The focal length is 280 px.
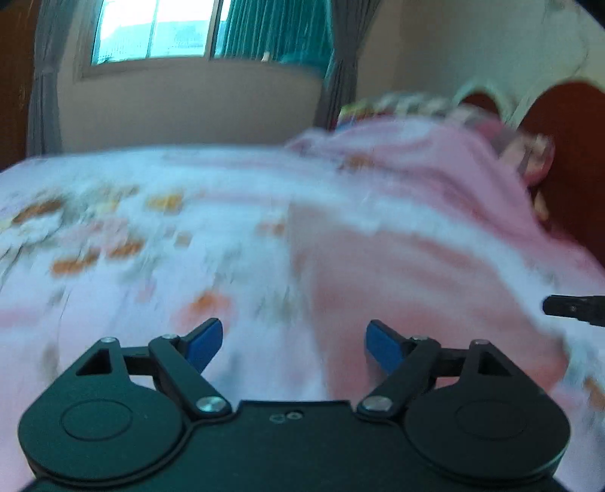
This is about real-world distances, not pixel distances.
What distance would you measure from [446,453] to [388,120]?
0.806 m

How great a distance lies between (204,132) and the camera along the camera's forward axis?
1470 mm

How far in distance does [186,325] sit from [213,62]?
1.662 metres

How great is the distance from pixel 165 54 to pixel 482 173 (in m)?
1.746

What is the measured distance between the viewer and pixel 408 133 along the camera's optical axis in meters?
0.623

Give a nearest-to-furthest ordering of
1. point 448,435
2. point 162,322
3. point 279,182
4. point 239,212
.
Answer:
point 448,435, point 162,322, point 239,212, point 279,182

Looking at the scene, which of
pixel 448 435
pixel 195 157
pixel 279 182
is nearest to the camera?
pixel 448 435

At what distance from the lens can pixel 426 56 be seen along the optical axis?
1225 millimetres

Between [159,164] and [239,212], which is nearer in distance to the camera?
[239,212]

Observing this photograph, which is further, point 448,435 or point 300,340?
point 300,340

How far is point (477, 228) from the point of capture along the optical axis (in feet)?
1.598

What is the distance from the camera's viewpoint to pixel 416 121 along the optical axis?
62.6 centimetres

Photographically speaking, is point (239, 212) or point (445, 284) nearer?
point (445, 284)

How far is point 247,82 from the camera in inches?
55.51

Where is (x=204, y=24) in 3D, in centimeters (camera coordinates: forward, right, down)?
(122.9, -57.5, -144.7)

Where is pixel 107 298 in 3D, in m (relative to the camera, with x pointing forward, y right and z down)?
(0.204, -0.165, 0.036)

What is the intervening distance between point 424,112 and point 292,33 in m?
2.193

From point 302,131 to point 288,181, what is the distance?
4.090 feet

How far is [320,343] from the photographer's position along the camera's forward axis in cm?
19.8

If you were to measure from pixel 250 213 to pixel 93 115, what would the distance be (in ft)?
5.240

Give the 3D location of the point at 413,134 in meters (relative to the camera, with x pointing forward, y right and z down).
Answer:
(0.611, 0.290, -0.304)

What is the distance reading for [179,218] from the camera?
0.362 metres

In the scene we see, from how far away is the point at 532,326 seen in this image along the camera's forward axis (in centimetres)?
23.6
